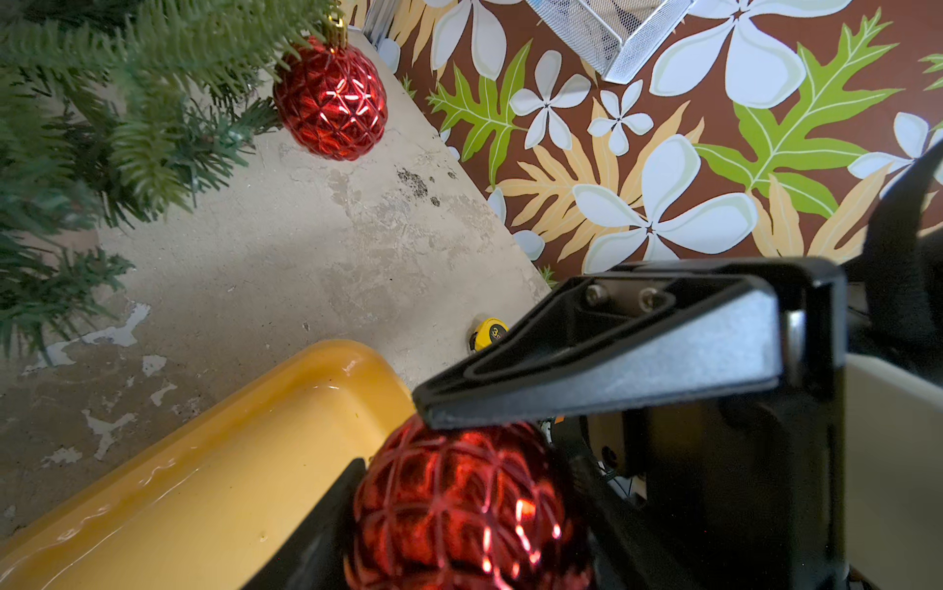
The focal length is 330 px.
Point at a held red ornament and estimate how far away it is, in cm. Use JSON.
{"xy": [459, 526], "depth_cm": 6.5}
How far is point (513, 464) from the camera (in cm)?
7.3
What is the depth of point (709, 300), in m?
0.077
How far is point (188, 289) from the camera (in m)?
0.281
